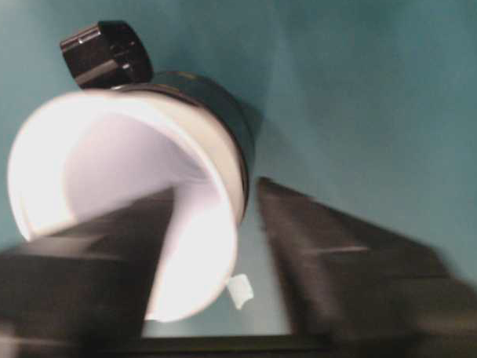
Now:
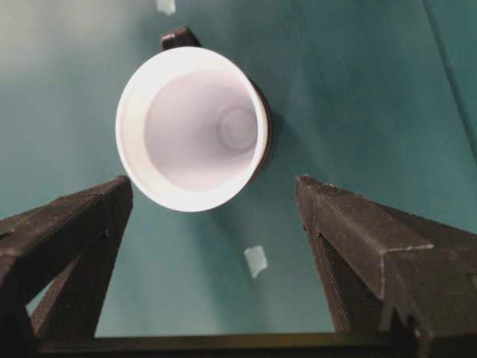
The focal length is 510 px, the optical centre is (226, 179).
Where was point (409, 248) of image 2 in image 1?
on the gripper
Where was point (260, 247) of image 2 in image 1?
[243, 276]
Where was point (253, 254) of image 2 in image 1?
[236, 284]
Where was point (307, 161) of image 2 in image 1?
[297, 169]
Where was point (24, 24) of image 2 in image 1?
out of view
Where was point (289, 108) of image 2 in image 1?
[268, 100]
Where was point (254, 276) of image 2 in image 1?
[239, 308]
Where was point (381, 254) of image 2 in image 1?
on the gripper
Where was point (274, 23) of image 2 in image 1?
out of view
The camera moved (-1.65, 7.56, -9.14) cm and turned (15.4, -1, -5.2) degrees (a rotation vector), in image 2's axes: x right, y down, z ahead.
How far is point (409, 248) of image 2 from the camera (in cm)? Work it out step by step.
In image 1: it moves with the camera, so can't triangulate
Depth ≈ 9.1 cm
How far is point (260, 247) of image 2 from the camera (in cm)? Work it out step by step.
In image 1: (243, 276)
Lens distortion: small
Corrected for the turn = (243, 276) rotated by (-15.4, 1, 5.2) degrees = (238, 431)
Parallax in y = 431 - 247 = 184 px
Pixels from centre = 431 - 179 = 252 px
Depth = (focal length * move down - pixels from centre * move ahead) / parallax = (510 * 7.56 - 252 * (-9.14)) / 184 = (3855.6 - (-2303.28)) / 184 = 6158.88 / 184 = 33.5 cm
